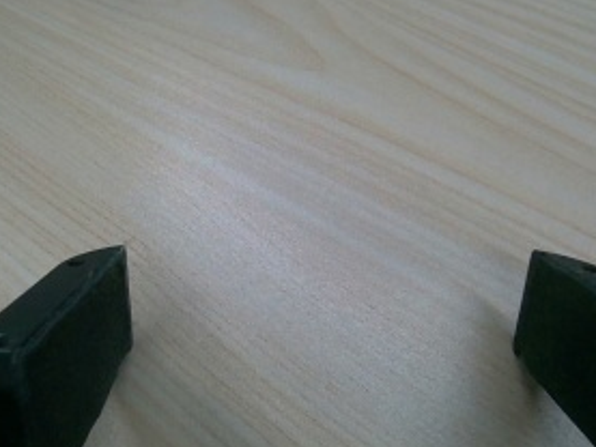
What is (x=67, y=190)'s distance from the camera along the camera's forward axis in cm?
11.9

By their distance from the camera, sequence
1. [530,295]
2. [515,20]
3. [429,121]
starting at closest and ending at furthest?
[530,295]
[429,121]
[515,20]

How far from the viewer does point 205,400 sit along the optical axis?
0.310ft

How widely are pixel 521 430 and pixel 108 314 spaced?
3.24 inches

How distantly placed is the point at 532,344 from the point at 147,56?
13.0 cm

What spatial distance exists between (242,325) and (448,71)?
0.100 metres

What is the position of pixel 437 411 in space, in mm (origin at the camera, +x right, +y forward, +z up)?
(28, 95, -38)

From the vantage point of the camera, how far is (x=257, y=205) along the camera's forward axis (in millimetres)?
119

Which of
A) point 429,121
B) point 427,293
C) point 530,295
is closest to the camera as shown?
point 530,295

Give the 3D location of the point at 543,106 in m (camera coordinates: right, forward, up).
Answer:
(0.071, 0.139, 0.034)

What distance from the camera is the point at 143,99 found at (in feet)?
0.445

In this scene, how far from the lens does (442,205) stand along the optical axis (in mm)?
121

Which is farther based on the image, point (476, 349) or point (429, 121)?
point (429, 121)

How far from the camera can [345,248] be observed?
0.372 feet

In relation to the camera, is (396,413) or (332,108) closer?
(396,413)

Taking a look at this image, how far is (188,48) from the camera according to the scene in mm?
147

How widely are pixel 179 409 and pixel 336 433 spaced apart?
0.105 ft

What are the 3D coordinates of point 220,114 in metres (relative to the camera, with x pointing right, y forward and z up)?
(-0.022, 0.134, 0.031)

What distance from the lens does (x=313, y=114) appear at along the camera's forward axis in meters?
0.135

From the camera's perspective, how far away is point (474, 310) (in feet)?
0.350

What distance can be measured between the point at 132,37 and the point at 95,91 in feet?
0.081

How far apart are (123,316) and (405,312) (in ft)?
0.198

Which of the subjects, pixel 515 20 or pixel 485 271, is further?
pixel 515 20
